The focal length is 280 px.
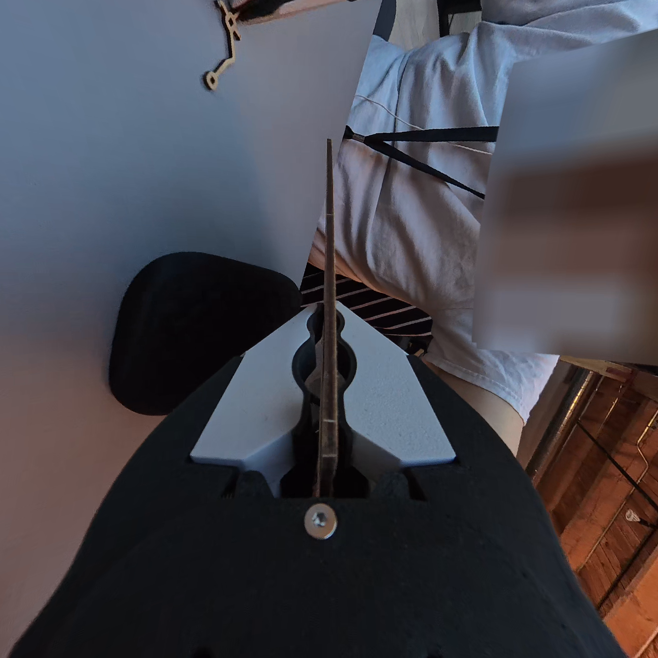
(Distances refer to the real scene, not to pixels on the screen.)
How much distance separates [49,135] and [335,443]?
17.2 centimetres

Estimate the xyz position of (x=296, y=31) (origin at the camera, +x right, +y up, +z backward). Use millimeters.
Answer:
(-24, 220, -204)

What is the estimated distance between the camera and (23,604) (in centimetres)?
18.2

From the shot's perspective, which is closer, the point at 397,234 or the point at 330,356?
the point at 330,356

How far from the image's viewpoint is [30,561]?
17.5 centimetres

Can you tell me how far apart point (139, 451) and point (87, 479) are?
18.5cm

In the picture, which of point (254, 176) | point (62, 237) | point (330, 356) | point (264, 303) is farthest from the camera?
point (264, 303)

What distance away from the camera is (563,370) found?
13.442 ft

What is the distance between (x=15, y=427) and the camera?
144 mm

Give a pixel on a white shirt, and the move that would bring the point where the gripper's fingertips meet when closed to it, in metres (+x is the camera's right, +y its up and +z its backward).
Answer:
(409, 213), offset (0.109, 0.141, -0.219)

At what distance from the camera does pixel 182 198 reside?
177 millimetres

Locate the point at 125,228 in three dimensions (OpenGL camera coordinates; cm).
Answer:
(-11.4, 5.7, -15.5)

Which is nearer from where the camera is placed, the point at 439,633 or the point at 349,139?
the point at 439,633

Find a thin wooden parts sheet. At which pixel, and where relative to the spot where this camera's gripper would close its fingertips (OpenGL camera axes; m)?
[329, 231], offset (0.001, 0.033, 0.017)

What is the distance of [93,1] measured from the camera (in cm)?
11.6

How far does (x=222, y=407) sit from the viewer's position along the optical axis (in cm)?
7.7

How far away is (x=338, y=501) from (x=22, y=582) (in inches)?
10.40

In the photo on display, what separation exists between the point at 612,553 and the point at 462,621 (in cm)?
537.7

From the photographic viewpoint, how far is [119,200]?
0.486ft
